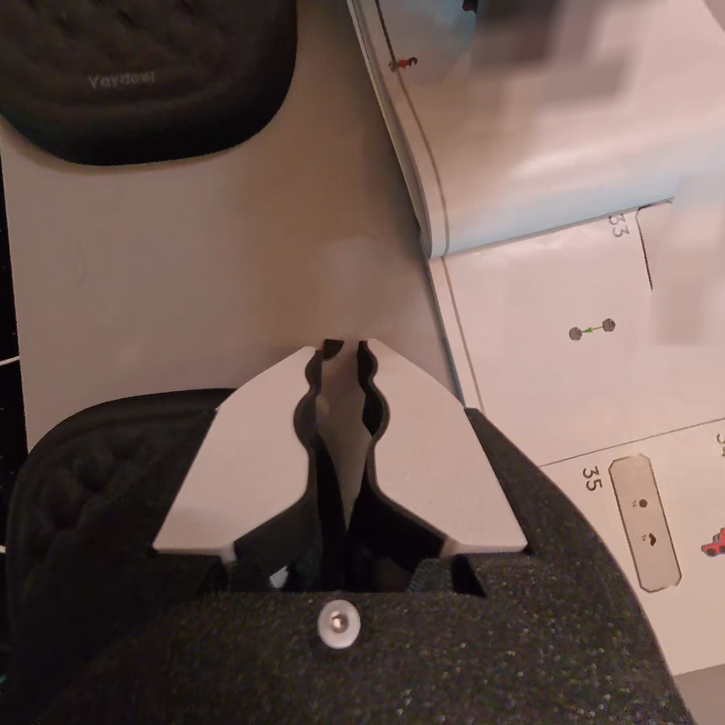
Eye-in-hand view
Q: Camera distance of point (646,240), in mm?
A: 154
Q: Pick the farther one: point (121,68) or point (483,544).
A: point (121,68)
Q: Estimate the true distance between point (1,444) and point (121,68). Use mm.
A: 155
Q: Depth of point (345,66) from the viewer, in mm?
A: 154
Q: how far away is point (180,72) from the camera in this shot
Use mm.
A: 134
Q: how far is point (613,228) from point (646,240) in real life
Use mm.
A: 14
